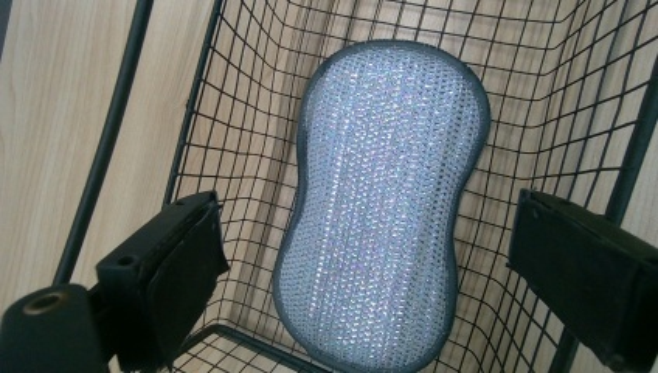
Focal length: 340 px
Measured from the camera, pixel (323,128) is eighteen centimetres away.
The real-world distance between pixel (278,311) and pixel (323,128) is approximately ten centimetres.
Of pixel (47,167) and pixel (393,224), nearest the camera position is pixel (393,224).
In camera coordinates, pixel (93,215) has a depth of twenty-five centimetres.
